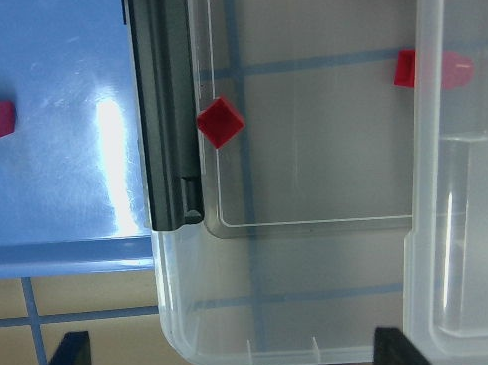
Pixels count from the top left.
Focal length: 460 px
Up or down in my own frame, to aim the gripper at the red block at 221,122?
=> up
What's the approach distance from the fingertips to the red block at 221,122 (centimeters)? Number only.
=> 23.0
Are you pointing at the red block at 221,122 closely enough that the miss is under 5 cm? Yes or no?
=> No.
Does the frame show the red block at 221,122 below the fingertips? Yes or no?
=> No.
